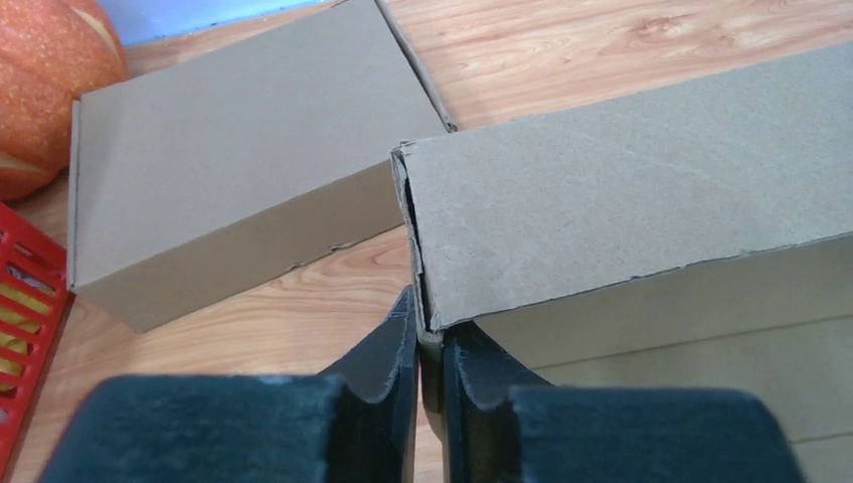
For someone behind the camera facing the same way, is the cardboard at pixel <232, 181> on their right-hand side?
no
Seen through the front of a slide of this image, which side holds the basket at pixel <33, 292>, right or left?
left
